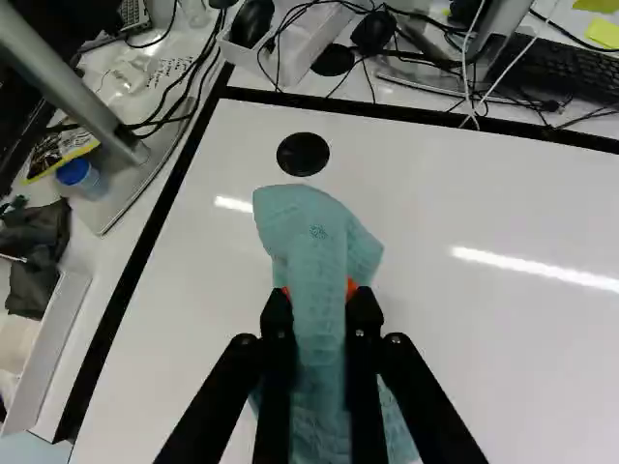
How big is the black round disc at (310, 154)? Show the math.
Physical size ≈ 8.8 cm
Edge pixels: (277, 154), (329, 154)
Size in pixels = 329 - 277 = 52 px
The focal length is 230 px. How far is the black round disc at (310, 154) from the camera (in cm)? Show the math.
Depth = focal length * physical size / size in pixels = 230 * 8.8 / 52 = 38.9 cm
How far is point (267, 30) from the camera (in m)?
0.412
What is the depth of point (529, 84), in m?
0.376
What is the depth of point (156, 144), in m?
0.458
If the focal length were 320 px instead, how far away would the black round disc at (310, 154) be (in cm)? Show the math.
Depth = focal length * physical size / size in pixels = 320 * 8.8 / 52 = 54.2 cm
